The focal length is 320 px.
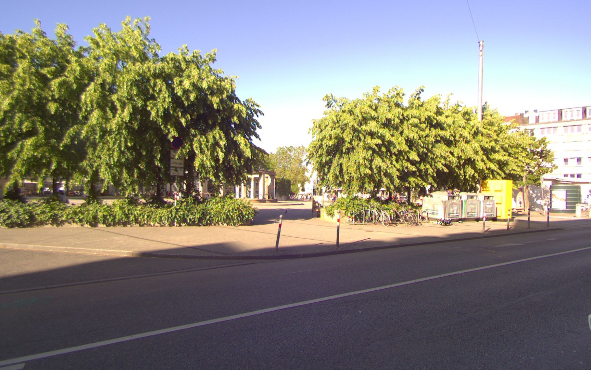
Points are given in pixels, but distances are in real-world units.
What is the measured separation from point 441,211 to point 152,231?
14.0 m

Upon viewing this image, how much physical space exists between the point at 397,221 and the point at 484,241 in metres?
5.66

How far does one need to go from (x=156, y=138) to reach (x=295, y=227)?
21.5ft

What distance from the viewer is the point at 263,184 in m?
41.1

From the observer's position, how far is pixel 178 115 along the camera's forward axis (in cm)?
1244

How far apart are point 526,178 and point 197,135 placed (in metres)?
32.0

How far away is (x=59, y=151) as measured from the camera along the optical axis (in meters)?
11.9

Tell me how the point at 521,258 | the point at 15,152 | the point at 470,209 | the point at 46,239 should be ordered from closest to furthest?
the point at 521,258
the point at 46,239
the point at 15,152
the point at 470,209

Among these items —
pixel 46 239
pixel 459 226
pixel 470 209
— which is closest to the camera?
pixel 46 239

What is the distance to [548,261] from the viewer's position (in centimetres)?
728

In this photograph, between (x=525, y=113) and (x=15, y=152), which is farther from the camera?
(x=525, y=113)

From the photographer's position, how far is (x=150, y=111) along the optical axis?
11666 mm

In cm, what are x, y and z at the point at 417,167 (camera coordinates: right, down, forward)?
(698, -95, 1831)

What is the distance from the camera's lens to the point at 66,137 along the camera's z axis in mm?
11667

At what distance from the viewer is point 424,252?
28.3ft

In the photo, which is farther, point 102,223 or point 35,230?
point 102,223

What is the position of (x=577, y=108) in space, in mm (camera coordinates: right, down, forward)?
(57351, -14949, 65475)

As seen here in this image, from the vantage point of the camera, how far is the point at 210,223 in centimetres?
1394

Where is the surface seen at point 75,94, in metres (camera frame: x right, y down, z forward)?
(-8.08, -3.19, 11.76)

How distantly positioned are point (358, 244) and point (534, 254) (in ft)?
14.6

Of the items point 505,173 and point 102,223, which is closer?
point 102,223

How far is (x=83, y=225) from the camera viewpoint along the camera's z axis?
12.3 meters

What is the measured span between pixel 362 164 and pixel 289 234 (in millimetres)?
5948
